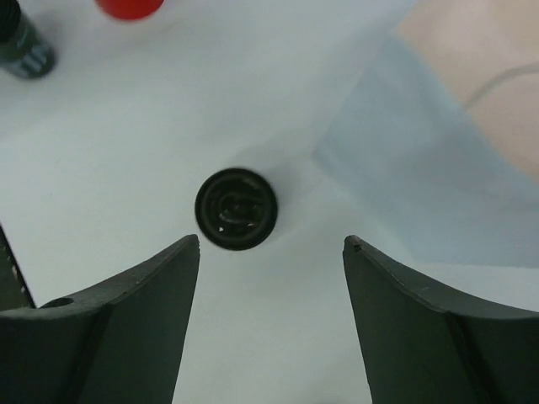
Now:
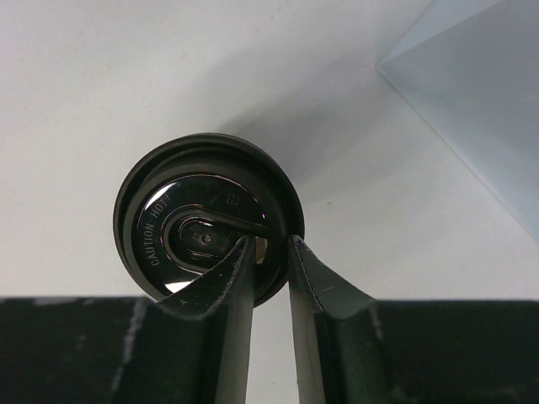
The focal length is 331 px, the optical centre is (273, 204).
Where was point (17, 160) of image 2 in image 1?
[118, 201]
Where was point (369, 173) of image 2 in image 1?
[306, 215]
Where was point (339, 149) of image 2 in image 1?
[290, 202]
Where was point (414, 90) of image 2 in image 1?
[326, 174]
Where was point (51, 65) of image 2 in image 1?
[148, 156]
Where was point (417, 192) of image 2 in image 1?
[333, 226]
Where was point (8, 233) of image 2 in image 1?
[101, 242]
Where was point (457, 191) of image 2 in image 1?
[355, 226]
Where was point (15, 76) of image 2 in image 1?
[129, 160]
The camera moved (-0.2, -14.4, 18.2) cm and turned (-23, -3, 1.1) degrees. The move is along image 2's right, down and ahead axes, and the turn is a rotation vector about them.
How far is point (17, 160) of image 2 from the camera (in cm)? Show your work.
In image 1: (118, 201)
Lens distortion: small
With the camera's turn undone = (118, 201) rotated by (23, 3, -1.1) degrees = (125, 65)
Disparity in x = 125 - 17 = 108 px
Pixels from centre = 125 - 273 = -148 px
Depth = (focal length * move right - pixels from centre * move ahead) / disparity = (331 * (-0.2) - (-148) * 18.2) / 108 = (-66.2 - (-2693.6)) / 108 = 2627.4 / 108 = 24.3 cm
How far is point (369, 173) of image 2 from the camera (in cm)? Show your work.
In image 1: (306, 215)
Lens distortion: small
With the camera's turn undone = (306, 215) rotated by (23, 3, -1.1) degrees = (326, 75)
Disparity in y = 75 - 173 = -98 px
Pixels from centre = 75 - 204 = -129 px
Depth = (focal length * move down - pixels from centre * move ahead) / disparity = (331 * (-14.4) - (-129) * 18.2) / (-98) = (-4766.4 - (-2347.8)) / (-98) = -2418.6 / (-98) = 24.7 cm
